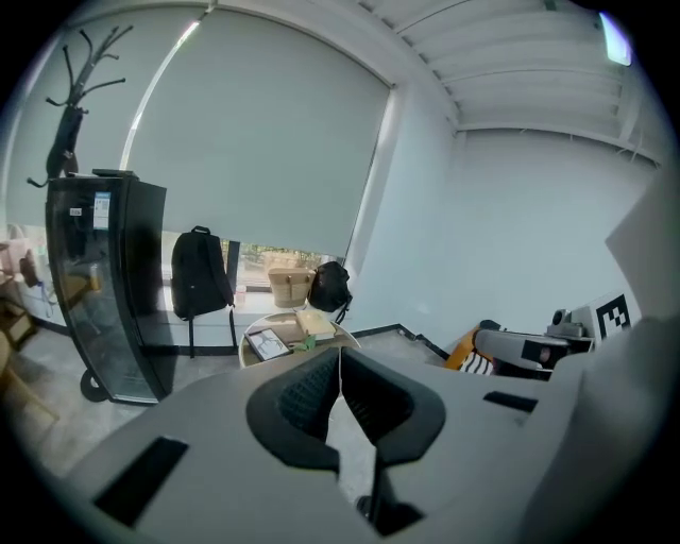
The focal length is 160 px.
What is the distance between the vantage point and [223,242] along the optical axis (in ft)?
3.194

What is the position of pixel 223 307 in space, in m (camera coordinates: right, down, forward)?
(-0.746, 0.247, 0.899)

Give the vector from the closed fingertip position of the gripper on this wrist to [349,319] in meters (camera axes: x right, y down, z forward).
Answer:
(0.086, 0.423, 1.384)

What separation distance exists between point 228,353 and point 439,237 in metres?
2.441

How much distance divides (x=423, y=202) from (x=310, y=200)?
1.165m

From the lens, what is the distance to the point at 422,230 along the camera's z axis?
1.632 meters

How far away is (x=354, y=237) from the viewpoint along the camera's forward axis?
57.85 inches

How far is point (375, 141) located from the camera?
125.9cm

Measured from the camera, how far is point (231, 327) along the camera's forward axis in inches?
36.68

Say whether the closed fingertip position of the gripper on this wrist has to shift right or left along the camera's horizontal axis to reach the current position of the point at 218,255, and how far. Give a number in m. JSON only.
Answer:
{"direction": "left", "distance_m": 0.774}

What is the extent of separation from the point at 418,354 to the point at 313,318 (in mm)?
1438

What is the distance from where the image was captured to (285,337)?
2.558 ft

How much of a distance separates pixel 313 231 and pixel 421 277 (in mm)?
1481

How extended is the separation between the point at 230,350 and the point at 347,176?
166.3cm

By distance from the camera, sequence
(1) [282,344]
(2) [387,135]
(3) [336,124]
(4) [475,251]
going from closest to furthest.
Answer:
(1) [282,344] → (3) [336,124] → (2) [387,135] → (4) [475,251]

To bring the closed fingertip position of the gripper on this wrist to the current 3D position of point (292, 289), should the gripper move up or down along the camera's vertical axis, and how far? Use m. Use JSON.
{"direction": "down", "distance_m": 0.093}

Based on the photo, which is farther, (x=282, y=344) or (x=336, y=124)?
(x=336, y=124)

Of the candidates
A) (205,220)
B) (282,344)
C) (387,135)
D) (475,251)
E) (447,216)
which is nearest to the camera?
(282,344)

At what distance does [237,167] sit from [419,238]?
1764 mm

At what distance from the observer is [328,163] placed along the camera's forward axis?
1131 millimetres

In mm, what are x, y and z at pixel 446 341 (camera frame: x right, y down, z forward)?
(1277, 858, 1612)

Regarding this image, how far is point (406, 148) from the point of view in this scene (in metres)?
1.191

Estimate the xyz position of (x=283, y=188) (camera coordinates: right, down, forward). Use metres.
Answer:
(-0.395, -0.573, 1.036)

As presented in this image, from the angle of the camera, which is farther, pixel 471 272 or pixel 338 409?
pixel 471 272

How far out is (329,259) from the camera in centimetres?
152.7

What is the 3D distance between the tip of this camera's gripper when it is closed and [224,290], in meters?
1.072

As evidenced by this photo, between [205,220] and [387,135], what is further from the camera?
[387,135]
